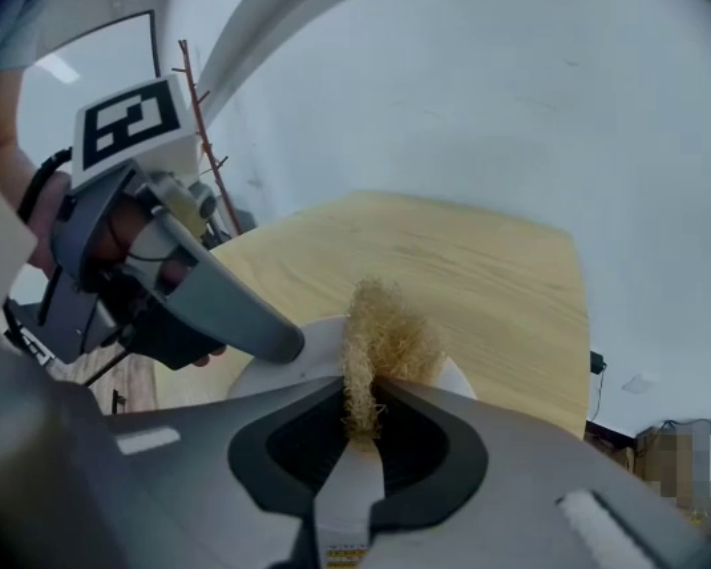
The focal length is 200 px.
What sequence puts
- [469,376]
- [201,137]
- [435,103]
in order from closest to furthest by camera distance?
[469,376] → [435,103] → [201,137]

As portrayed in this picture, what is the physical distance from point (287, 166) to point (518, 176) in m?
0.87

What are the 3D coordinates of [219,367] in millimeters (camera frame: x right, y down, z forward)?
(-130, 80, 167)

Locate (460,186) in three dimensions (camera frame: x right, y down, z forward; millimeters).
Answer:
(237, -222, 396)

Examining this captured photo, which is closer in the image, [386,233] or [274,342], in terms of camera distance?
[274,342]

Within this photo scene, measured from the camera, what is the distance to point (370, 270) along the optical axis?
0.25 meters

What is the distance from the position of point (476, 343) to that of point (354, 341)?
4.37 inches

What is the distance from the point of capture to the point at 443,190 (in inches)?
16.97

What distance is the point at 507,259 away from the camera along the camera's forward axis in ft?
0.75

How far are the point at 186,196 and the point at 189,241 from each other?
0.04 meters

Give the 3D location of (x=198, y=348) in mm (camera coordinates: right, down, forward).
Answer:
(-103, 43, 112)

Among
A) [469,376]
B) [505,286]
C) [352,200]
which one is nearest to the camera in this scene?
[469,376]

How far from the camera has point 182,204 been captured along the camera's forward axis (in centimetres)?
9.0

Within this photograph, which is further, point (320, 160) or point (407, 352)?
point (320, 160)

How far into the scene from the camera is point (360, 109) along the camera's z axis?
1.456 ft

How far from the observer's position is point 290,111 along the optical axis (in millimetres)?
609

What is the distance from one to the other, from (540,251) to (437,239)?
0.530 ft

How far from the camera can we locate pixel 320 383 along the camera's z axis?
9.4cm

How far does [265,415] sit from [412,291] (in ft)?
0.58

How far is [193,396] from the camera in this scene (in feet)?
0.47

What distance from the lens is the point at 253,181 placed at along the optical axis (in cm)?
113.8

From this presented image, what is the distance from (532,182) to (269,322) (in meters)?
0.48

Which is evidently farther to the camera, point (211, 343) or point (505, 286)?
point (505, 286)
